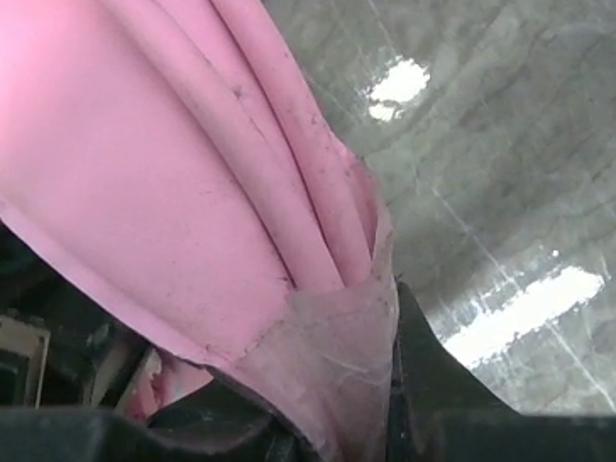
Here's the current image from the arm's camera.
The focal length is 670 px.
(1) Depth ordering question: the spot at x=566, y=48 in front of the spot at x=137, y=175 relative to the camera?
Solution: Nope
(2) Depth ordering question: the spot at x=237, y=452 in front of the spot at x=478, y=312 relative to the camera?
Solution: Yep
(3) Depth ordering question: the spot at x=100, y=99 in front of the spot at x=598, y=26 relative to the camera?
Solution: Yep
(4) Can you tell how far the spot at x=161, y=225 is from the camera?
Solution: 3.3 inches
